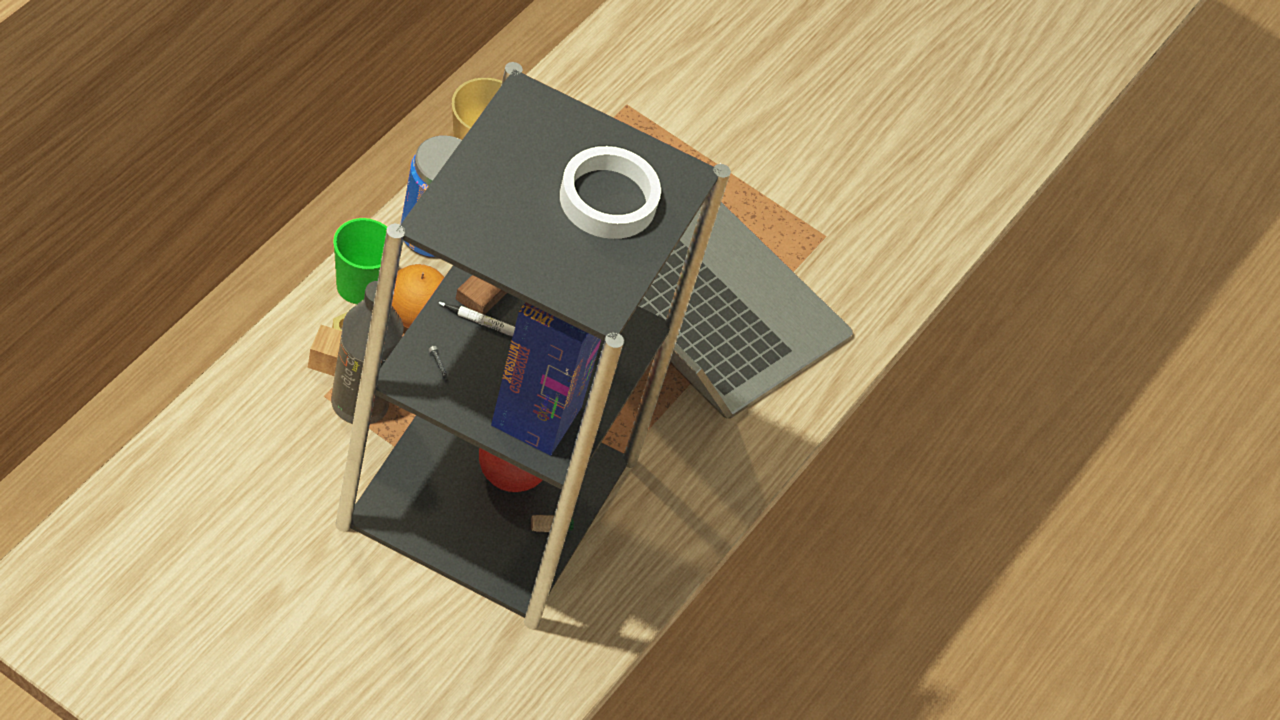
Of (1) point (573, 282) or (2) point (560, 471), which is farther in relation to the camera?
(2) point (560, 471)

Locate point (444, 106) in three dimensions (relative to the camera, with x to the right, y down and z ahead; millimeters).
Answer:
(-295, -382, 4278)

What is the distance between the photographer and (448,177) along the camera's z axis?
2.727 meters

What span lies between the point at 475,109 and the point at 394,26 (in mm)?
623

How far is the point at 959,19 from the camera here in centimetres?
371.4

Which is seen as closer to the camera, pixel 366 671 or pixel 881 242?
pixel 366 671

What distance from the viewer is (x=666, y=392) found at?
3273 millimetres

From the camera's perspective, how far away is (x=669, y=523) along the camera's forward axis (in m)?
3.168

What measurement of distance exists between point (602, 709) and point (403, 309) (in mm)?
753

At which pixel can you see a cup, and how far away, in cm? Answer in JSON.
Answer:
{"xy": [358, 256], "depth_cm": 327.7}

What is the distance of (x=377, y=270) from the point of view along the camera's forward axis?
10.518 ft

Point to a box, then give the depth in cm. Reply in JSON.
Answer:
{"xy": [544, 378], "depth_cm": 278.1}

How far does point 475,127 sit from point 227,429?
1.834ft

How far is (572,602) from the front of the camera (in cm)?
308.5

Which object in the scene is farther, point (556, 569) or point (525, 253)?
point (556, 569)

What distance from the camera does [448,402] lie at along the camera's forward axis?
2886mm

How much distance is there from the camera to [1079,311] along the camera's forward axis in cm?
426.7

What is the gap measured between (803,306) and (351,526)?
631mm

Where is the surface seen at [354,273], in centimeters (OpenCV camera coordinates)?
(-32.3, -9.8, 320.8)
